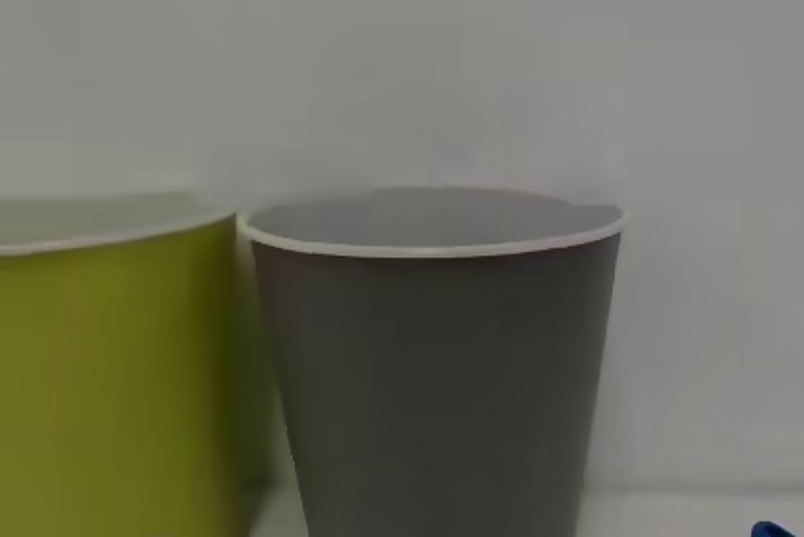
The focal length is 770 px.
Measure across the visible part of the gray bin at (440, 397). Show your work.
Physical span ~ 15.9 cm
Edge pixels: (287, 421), (590, 421)
Apparent span = 590 - 287 = 303 px
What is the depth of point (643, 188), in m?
0.509
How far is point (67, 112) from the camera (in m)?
0.510
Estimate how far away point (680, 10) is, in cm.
47.3
